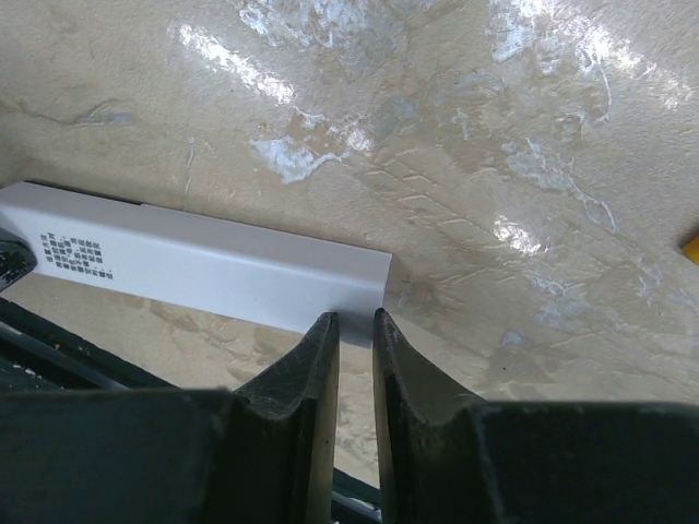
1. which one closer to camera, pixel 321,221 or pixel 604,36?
pixel 604,36
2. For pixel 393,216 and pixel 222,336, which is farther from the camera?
pixel 222,336
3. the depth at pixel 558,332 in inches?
6.6
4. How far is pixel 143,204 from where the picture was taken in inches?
6.5
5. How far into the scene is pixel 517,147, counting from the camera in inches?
5.4
